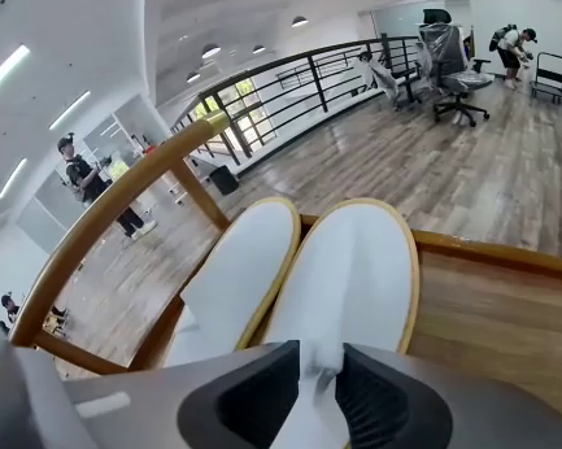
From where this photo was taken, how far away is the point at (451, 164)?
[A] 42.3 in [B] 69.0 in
A
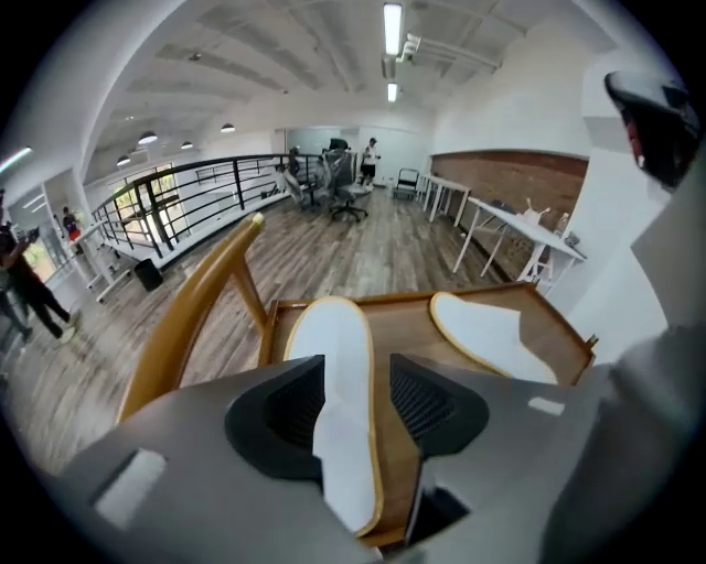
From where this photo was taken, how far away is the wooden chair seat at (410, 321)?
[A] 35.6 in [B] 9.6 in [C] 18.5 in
B
